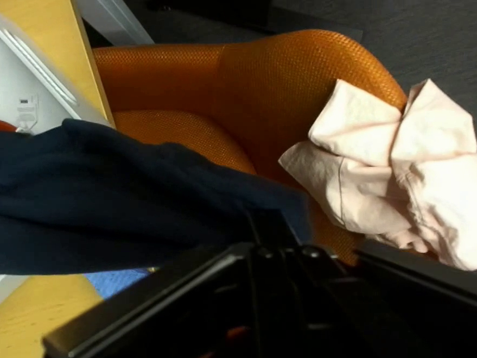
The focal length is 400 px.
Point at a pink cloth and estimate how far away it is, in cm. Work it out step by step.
Pixel: (398, 174)
Edges: (367, 234), (461, 108)
Size in the image = sqrt((461 - 367)**2 + (234 - 108)**2) = 157 px
Actual size ~ 17.2 cm
Depth = focal length * actual size / size in the image = 400 * 17.2 / 157 = 43.8 cm
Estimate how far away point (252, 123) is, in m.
0.683
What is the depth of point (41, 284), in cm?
56.9
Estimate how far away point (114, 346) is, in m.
0.088
